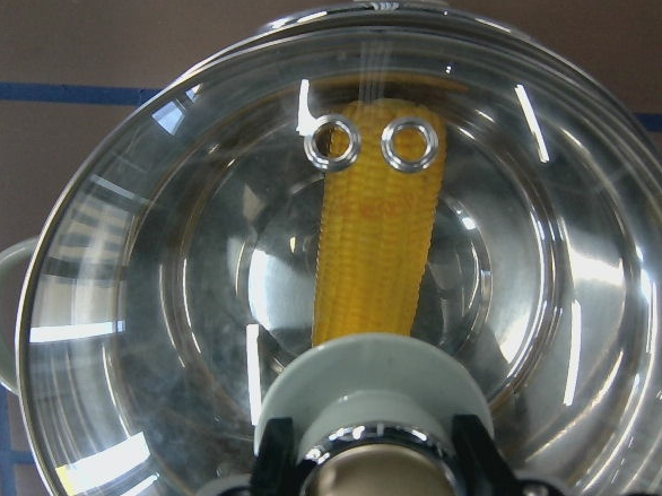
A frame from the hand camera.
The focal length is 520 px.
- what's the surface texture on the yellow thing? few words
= rows of small bumpy kernels
- Depth reading at the corn at (374, 252) (m)? Leave out the unit.
= 0.223
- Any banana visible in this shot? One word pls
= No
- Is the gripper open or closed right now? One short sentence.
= I can't tell for sure, since the gripper's jaws aren't clearly visible.
